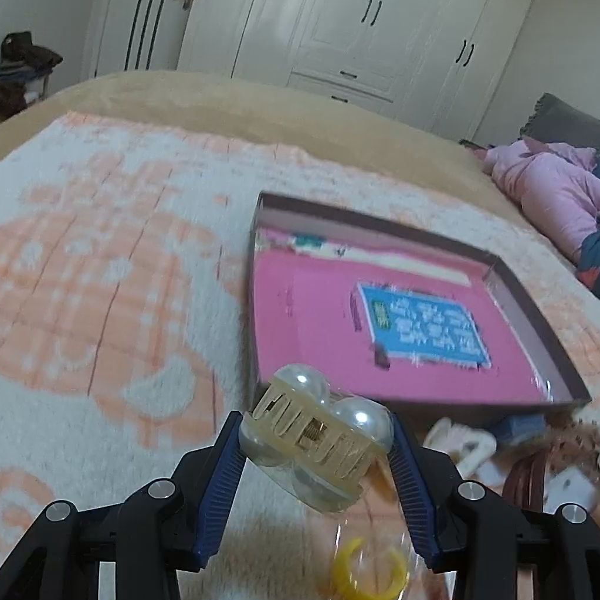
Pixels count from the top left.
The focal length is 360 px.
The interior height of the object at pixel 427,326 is 3.0 cm.
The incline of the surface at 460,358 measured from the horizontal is 5 deg.
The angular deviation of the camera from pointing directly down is 53 deg.
